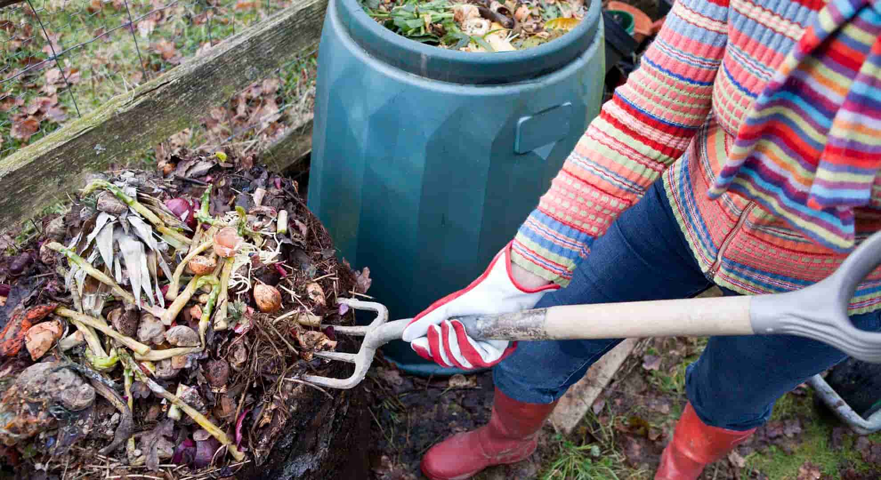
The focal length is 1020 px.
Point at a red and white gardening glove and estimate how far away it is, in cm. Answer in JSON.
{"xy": [470, 303], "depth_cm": 142.1}
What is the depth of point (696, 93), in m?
1.27
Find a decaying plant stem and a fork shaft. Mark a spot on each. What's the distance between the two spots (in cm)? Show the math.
Decaying plant stem: at (187, 410), depth: about 149.1 cm
Fork shaft: at (618, 320), depth: about 129.4 cm
Difference across the image: about 61.6 cm
Depth difference = 149.1 - 129.4 = 19.7 cm
Distance = sqrt(difference across the image^2 + depth difference^2) = sqrt(61.6^2 + 19.7^2) = 64.7 cm
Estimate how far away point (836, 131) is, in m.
1.11
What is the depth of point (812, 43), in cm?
109.7
